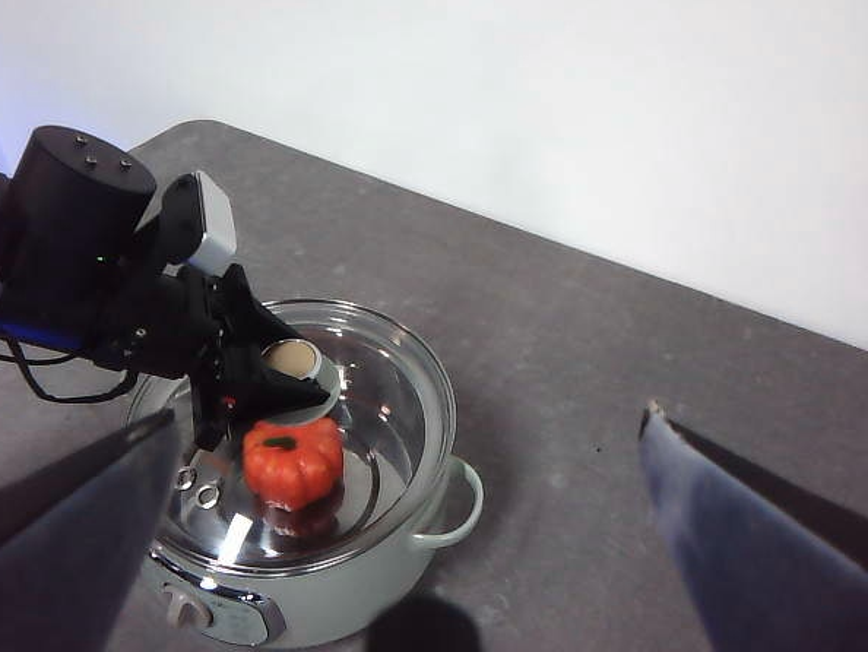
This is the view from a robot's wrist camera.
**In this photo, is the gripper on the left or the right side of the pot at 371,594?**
Right

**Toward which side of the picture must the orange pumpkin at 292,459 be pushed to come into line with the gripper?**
Right

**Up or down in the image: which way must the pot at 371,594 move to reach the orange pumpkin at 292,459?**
Up

